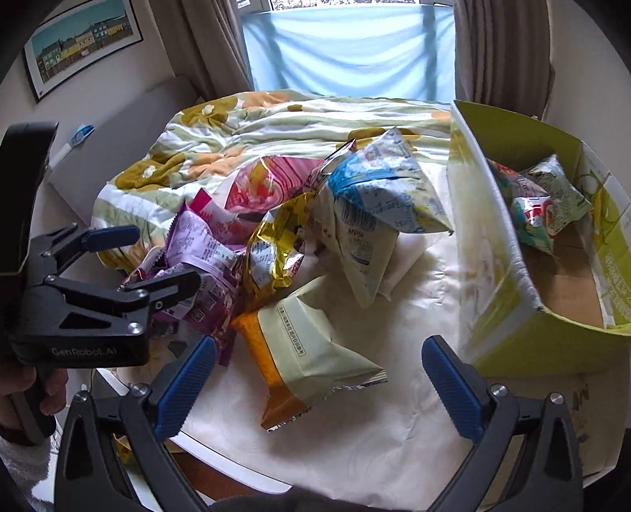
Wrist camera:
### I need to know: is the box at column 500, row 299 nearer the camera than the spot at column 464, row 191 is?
Yes

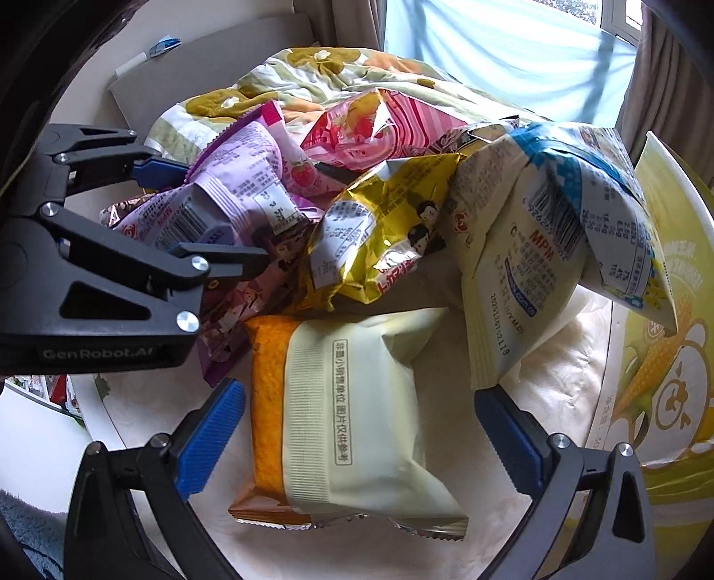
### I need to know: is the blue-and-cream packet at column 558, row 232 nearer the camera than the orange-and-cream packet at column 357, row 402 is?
Yes

